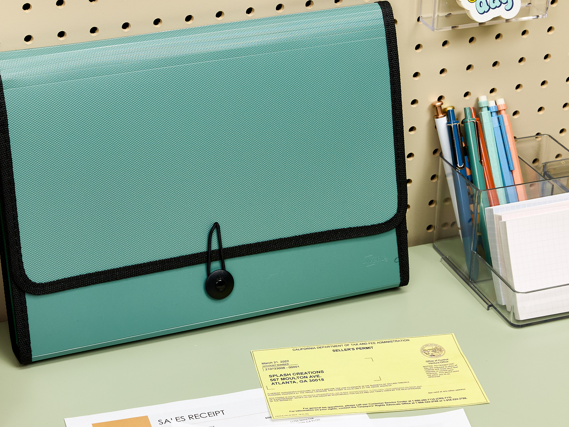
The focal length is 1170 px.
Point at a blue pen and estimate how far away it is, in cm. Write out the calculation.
Pixel: (503, 155)
Opposite edges: (490, 101), (513, 201)
Size in the image = sqrt((513 - 490)^2 + (201 - 101)^2) = 103 px
Real size ≈ 8.9 cm
Depth = focal length * real size / size in the image = 1170 * 8.9 / 103 = 101.1 cm
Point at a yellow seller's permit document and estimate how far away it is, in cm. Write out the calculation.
Pixel: (366, 377)
Opposite edges: (261, 381), (474, 375)
Size in the image = sqrt((474 - 261)^2 + (381 - 375)^2) = 213 px
Real size ≈ 16.3 cm
Depth = focal length * real size / size in the image = 1170 * 16.3 / 213 = 89.5 cm
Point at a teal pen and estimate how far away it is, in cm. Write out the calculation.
Pixel: (479, 186)
Opposite edges: (469, 107), (475, 278)
Size in the image = sqrt((475 - 469)^2 + (278 - 107)^2) = 171 px
Real size ≈ 14.6 cm
Depth = focal length * real size / size in the image = 1170 * 14.6 / 171 = 99.9 cm
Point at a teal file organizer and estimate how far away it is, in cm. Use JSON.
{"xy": [193, 169], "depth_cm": 91.5}
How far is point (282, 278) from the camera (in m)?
0.962
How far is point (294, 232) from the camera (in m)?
0.954
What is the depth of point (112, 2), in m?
0.908
